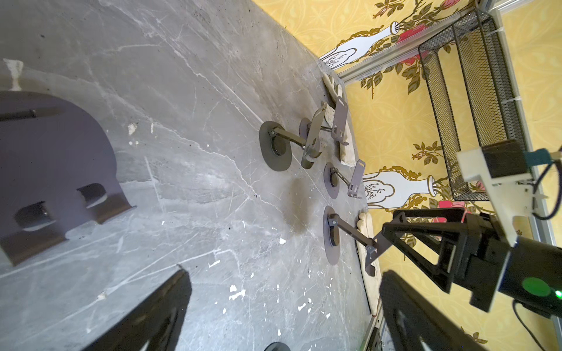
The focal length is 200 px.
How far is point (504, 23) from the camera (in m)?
0.516
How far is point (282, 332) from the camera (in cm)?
27.6
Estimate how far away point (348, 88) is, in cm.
76.8
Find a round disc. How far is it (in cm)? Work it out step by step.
Pixel: (278, 162)
Edges: (271, 121), (278, 171)
Size in the image = √((278 − 271)² + (171 − 121)²) = 50 px
Real size ≈ 8.2 cm
Distance from the camera = focal length × real size / size in the image = 200 × 8.2 / 50 = 32.8 cm
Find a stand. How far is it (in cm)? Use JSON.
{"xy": [332, 173], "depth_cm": 49.2}
